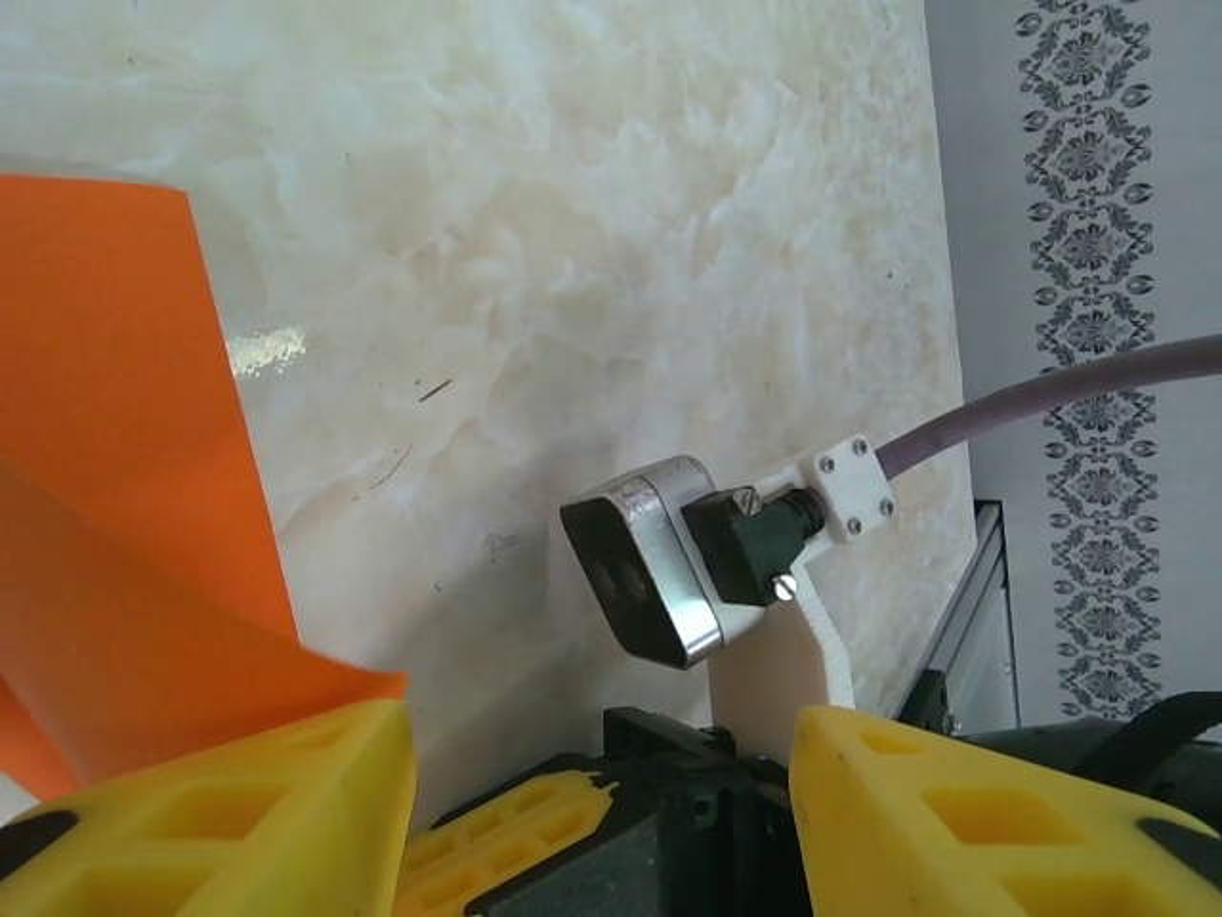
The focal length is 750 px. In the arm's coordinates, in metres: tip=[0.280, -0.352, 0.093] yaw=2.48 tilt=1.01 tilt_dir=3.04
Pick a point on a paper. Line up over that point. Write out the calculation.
Paper: pixel (134, 478)
Going straight down, the gripper lands at: (277, 652)
Error right in the image: about -0.025 m
Error up in the image: about 0.032 m
Image right, in the arm's axes = (cos(yaw), sin(yaw)) = (cos(2.48), sin(2.48)) = (-0.789, 0.614)
Image up, in the arm's axes = (-sin(yaw), cos(yaw)) = (-0.614, -0.789)
Move = error right * image right + error up * image up = -0.025 * (-0.789, 0.614) + 0.032 * (-0.614, -0.789) = (0.000, -0.041) m
New position = tip + move = (0.280, -0.352) + (0.000, -0.041) = (0.280, -0.393) m
Length of the move = sqrt(0.000^2 + (-0.041)^2) = 0.041 m
Lined up already (within 0.02 m)? 0.041 >= 0.02, so no
